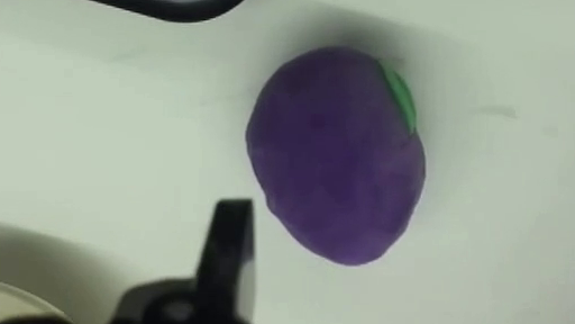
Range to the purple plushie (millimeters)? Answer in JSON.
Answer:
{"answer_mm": 299}
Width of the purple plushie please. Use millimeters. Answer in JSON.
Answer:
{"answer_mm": 65}
